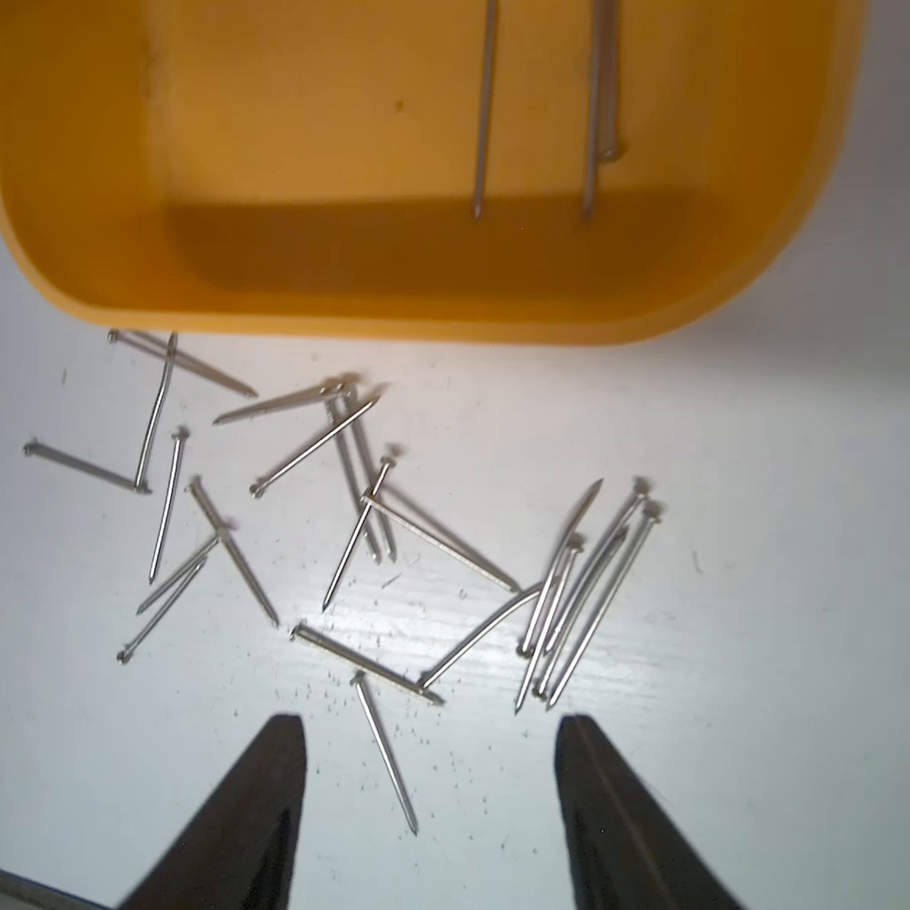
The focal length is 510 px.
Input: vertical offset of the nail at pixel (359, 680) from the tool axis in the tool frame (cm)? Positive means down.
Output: 9.8
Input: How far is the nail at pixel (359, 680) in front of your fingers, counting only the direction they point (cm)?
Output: 9.7
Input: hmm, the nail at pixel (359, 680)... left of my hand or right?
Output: left
